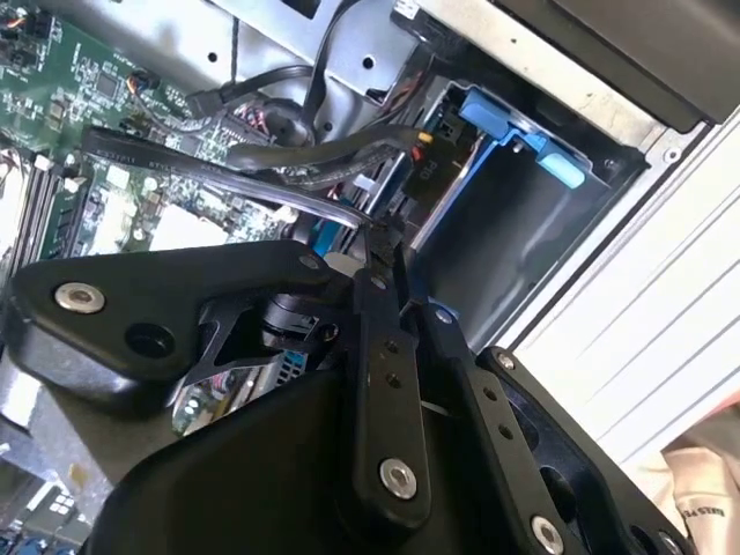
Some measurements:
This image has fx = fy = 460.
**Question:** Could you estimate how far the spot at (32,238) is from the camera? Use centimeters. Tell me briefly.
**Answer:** About 32.0 centimetres.

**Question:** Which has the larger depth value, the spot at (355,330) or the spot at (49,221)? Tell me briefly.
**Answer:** The spot at (49,221) is farther.

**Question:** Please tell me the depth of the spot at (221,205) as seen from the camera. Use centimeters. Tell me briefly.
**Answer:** It's roughly 31.0 centimetres from the lens.

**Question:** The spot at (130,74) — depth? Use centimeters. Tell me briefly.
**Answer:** The spot at (130,74) sits about 27.4 centimetres away.

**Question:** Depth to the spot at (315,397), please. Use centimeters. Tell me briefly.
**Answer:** The depth is 8.1 centimetres.

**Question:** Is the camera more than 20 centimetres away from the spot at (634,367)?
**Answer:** Yep

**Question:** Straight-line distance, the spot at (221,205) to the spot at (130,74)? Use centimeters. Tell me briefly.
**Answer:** Approximately 9.3 centimetres.

